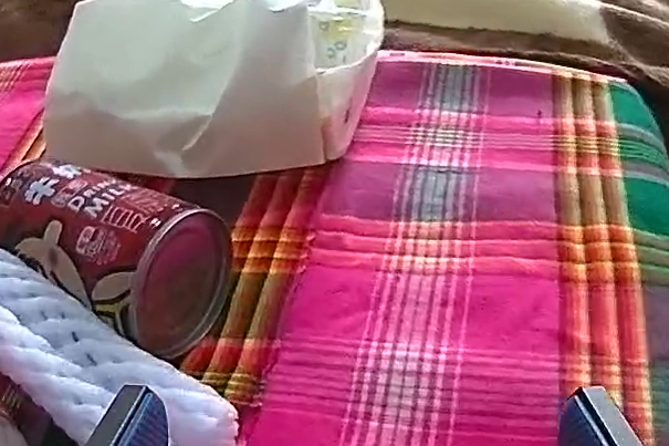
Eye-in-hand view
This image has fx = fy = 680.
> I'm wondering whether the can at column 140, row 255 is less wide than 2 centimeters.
Nope
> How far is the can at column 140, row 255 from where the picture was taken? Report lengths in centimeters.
That's 19.3 centimeters.
